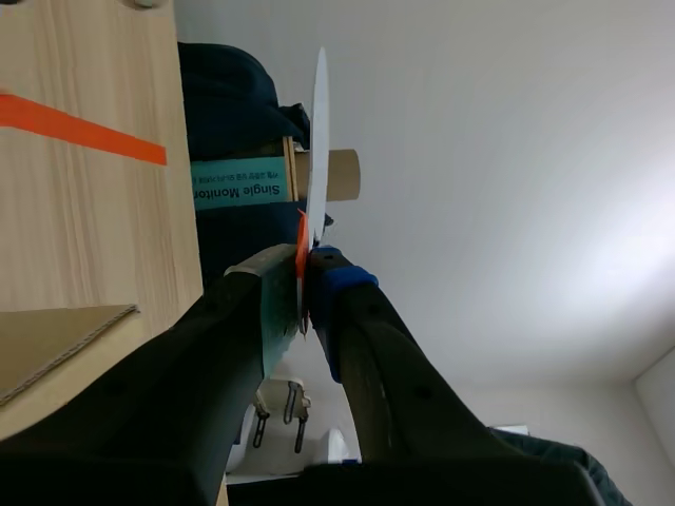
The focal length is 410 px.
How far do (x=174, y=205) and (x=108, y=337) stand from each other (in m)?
0.321

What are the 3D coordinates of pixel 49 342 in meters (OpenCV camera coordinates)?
(-0.103, 0.032, 0.143)

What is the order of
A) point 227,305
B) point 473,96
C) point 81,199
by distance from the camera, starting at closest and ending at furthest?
point 227,305, point 81,199, point 473,96

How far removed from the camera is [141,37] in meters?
0.399

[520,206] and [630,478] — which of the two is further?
[630,478]

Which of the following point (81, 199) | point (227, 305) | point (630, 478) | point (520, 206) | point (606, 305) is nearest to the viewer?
point (227, 305)

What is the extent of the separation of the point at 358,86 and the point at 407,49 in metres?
0.141

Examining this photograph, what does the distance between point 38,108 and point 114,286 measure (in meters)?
0.138

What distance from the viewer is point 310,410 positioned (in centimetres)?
248.5

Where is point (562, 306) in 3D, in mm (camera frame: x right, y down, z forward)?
(894, 228, 1677)

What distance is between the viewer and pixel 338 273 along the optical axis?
0.340 ft

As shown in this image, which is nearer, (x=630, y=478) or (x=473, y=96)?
(x=473, y=96)

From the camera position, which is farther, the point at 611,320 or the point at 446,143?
the point at 611,320

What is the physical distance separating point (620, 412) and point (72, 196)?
270.0cm

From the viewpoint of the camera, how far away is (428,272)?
151.7cm

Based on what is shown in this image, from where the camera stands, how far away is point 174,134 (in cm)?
45.7

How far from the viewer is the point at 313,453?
235.2 cm

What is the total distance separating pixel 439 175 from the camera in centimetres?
117.2

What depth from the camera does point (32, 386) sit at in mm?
118

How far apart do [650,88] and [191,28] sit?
3.507 ft

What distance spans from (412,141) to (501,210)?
38.8 centimetres

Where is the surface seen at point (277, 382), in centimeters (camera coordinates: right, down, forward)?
(-34.6, 68.7, 215.1)

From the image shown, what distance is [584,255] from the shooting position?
1425mm
